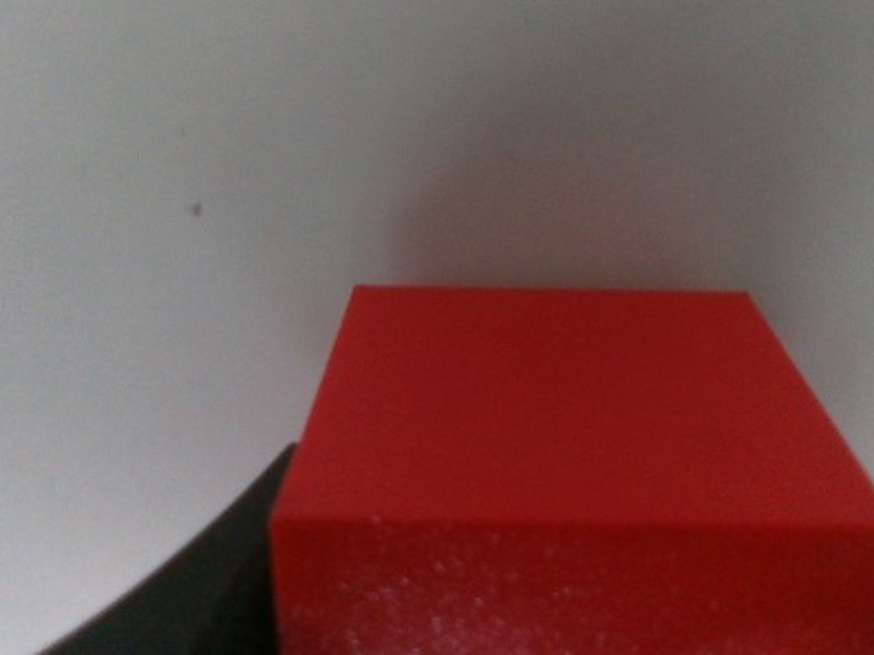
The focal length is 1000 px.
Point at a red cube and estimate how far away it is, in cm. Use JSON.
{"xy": [581, 457], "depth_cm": 9.5}
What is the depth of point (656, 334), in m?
0.124
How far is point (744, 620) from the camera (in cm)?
8.9
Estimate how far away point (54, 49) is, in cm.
13.1
